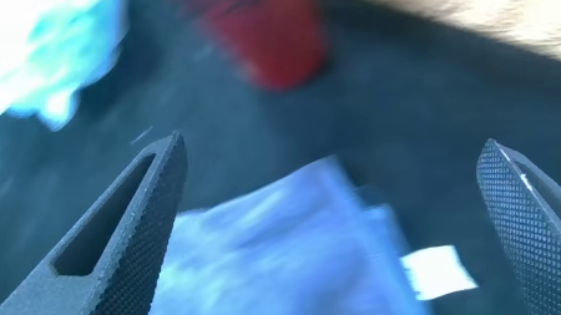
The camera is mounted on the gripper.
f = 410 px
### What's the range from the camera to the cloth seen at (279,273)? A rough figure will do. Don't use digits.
twenty-two centimetres

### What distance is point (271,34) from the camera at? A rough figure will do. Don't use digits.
twenty centimetres

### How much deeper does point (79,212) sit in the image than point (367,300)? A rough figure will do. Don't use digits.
eight centimetres

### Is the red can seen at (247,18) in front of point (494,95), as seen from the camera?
yes

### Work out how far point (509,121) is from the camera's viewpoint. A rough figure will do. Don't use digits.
twenty-two centimetres

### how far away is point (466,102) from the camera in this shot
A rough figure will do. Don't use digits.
twenty-three centimetres

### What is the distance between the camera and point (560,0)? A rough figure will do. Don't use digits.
eighteen centimetres

